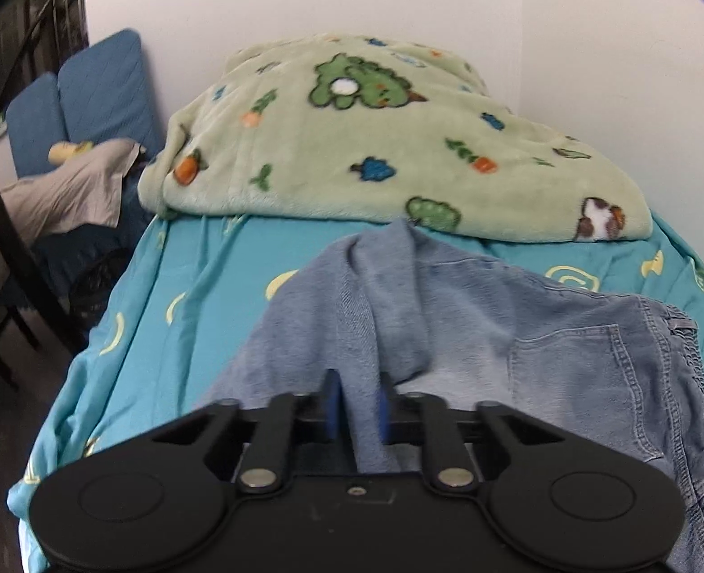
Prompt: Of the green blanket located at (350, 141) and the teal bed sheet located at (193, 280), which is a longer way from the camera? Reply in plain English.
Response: The green blanket is farther.

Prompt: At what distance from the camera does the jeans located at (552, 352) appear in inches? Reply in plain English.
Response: It's 8.5 inches away.

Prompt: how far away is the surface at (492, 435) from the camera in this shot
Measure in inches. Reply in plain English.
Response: About 2.8 inches from the camera.

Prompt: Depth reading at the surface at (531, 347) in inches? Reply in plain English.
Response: Its depth is about 8.4 inches.

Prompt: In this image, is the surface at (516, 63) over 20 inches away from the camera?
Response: Yes.

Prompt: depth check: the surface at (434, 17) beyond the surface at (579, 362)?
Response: Yes.

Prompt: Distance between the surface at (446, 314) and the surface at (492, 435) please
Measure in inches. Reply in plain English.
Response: Around 5.6 inches, point to point.

